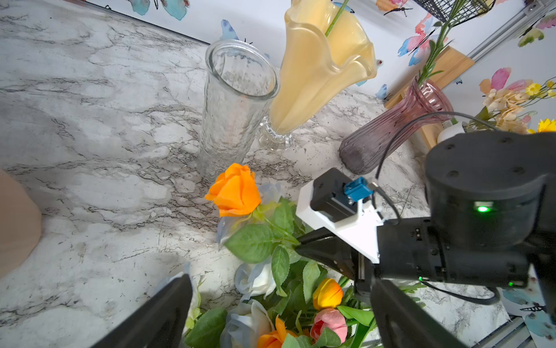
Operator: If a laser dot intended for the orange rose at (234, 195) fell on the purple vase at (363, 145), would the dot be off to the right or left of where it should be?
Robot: right
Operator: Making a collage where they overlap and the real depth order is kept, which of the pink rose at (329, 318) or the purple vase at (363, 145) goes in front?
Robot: the pink rose
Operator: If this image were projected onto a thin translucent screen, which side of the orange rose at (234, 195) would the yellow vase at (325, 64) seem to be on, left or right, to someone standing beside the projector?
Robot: right
